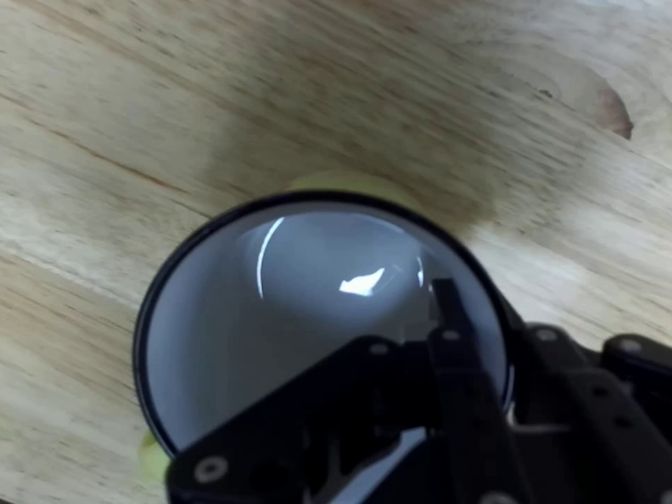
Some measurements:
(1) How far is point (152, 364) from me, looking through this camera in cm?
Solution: 14
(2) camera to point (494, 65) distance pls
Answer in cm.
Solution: 19
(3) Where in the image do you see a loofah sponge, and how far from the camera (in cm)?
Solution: not in this picture
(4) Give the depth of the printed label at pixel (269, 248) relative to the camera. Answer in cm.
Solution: not visible
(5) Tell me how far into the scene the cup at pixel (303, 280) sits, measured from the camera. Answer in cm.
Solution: 21
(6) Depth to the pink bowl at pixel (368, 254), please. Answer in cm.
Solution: not in view
